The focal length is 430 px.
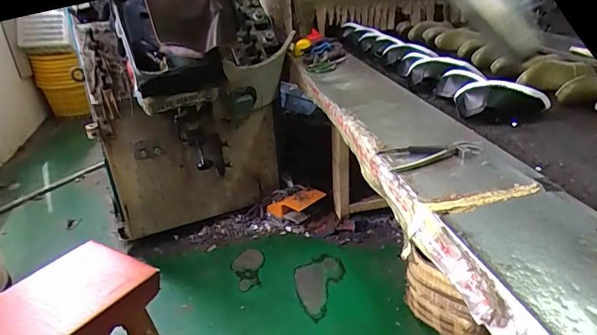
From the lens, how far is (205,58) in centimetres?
145.5

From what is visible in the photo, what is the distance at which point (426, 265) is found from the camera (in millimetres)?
1254

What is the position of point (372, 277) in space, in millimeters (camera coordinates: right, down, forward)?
(267, 399, 1552)

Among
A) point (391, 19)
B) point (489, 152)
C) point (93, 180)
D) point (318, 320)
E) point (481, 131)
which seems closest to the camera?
point (489, 152)

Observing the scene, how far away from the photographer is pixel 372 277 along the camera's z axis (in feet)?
5.09

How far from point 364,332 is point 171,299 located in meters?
0.70

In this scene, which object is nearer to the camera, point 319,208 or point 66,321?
point 66,321

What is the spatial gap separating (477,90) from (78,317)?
39.99 inches

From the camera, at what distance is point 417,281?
129.6cm

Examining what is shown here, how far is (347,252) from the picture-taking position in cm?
170.8

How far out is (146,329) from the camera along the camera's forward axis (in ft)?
2.76

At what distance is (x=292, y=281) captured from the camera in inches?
61.16

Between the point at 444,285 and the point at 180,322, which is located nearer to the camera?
the point at 444,285

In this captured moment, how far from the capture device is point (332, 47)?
5.795ft

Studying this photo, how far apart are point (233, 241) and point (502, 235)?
1377 mm

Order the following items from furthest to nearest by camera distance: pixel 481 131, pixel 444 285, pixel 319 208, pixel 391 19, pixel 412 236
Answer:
pixel 391 19 > pixel 319 208 > pixel 444 285 > pixel 481 131 > pixel 412 236

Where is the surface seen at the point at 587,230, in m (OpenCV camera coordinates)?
(0.399, 0.087, 0.591)

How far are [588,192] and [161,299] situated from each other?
134.6 cm

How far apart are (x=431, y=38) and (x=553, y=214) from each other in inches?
59.58

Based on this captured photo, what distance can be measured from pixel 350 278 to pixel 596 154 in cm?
90.7

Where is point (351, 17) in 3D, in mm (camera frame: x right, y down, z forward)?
(280, -795, 2278)

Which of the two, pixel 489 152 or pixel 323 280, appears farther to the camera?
pixel 323 280

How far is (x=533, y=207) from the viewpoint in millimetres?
660
